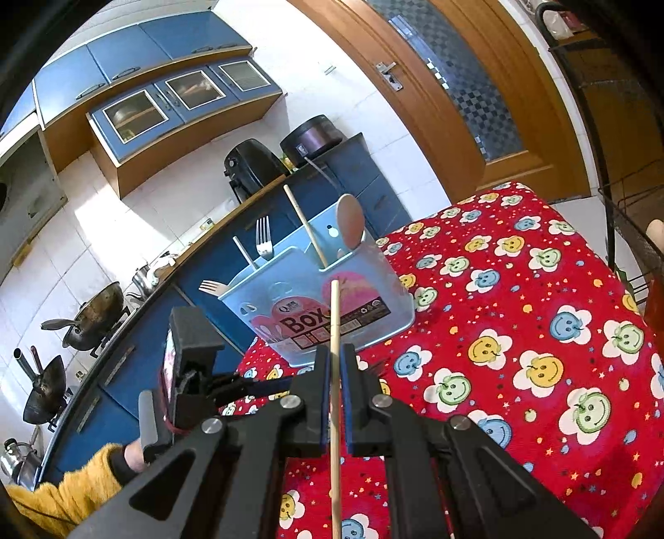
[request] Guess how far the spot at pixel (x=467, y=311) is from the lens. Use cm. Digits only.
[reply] 22.2
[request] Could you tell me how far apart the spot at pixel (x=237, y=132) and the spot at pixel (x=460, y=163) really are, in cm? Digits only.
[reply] 136.7
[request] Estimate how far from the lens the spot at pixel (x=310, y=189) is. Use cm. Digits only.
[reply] 101.5
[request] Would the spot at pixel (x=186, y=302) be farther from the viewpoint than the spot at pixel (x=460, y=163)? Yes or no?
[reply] no
